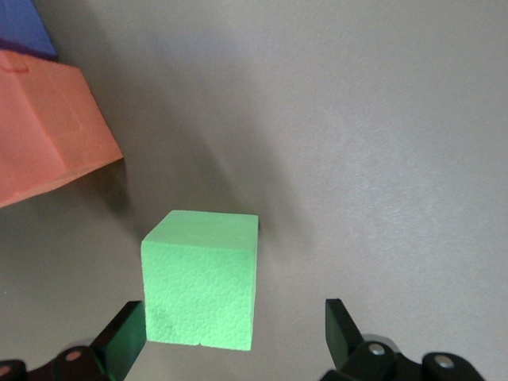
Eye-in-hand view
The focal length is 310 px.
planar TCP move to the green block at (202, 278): left: 0.6 in and up: 0.6 in
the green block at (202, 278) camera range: 6.2 in
